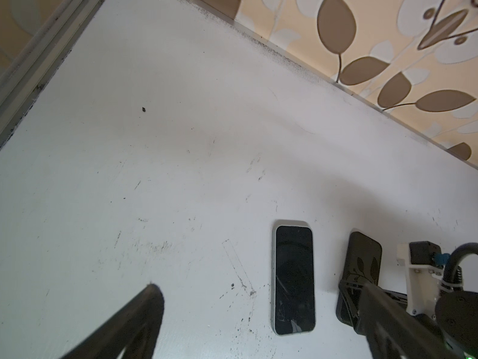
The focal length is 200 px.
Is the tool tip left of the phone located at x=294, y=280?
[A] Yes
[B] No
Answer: A
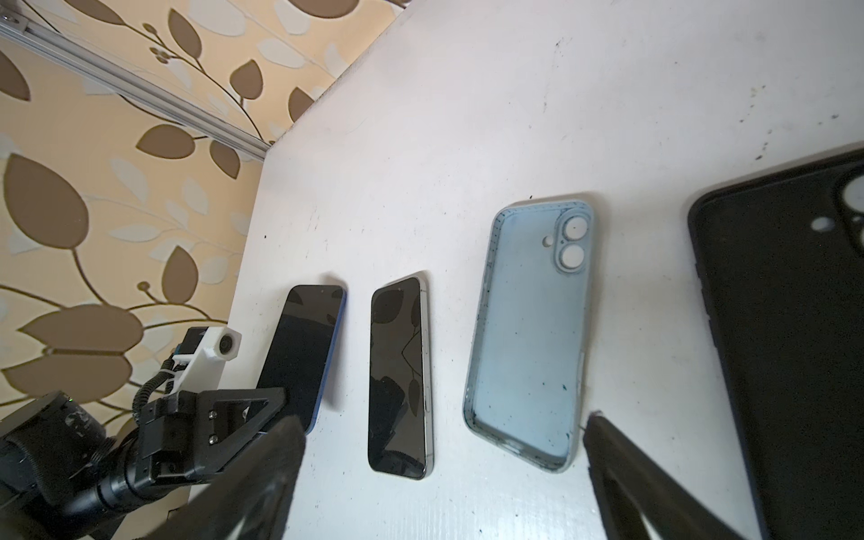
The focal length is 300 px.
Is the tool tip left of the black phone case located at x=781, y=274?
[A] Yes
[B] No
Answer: A
